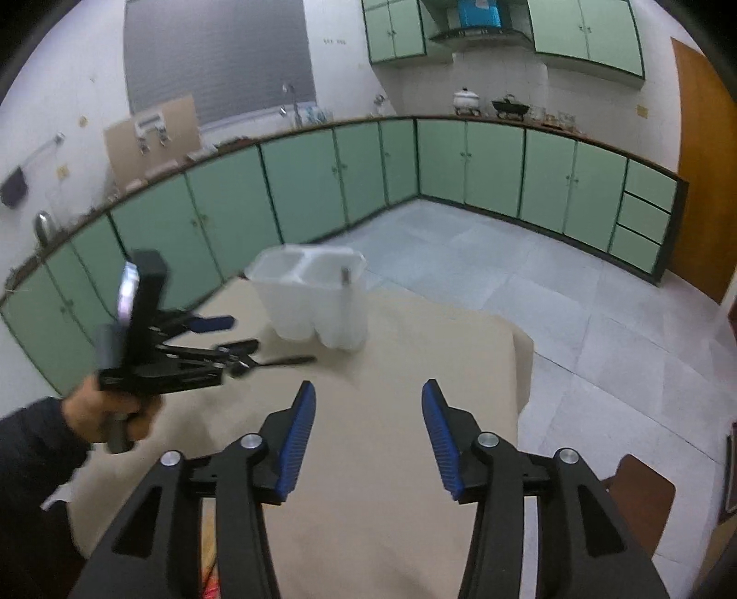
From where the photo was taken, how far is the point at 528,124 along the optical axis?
4.381 ft

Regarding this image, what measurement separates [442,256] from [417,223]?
0.511m

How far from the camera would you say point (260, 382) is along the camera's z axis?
1.200 ft

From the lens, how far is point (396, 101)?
7.549 ft

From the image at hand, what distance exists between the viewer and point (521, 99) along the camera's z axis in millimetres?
1567

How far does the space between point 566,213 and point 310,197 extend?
5.643 ft

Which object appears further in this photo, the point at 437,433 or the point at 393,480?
the point at 393,480

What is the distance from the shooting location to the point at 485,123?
155.0cm

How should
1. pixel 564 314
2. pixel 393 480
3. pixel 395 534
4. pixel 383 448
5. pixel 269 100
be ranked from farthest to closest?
pixel 269 100, pixel 564 314, pixel 383 448, pixel 393 480, pixel 395 534

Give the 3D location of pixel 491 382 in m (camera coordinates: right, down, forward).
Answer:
(0.158, 0.088, 0.329)

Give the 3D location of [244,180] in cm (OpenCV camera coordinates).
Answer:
(-66.7, -72.0, 130.1)

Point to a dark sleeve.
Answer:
[32, 466]

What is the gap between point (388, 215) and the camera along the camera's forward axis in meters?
2.127

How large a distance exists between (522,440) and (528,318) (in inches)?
23.25

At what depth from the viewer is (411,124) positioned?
193.2 cm

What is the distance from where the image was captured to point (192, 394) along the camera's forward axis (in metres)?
0.354

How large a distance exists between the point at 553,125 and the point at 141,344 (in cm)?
224.6

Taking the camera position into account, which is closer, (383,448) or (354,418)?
(383,448)
